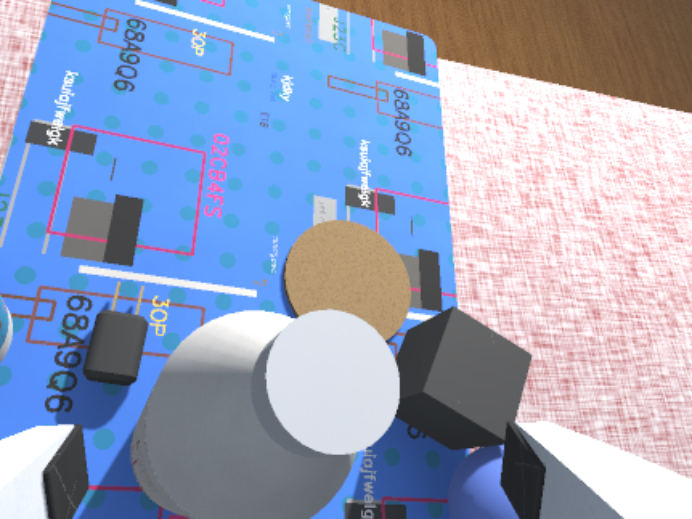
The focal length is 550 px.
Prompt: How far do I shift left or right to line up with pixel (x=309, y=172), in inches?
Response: 0.4 inches to the right, more or less.

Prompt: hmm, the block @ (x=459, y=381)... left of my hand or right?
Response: Should be right.

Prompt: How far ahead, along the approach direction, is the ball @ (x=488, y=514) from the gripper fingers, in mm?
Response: Looks like 143 millimeters.

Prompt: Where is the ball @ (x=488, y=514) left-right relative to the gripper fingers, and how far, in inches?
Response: Around 3.9 inches to the right.

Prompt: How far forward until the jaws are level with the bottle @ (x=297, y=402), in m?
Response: The bottle @ (x=297, y=402): 0.008 meters.

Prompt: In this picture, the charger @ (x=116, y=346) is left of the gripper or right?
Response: Left!

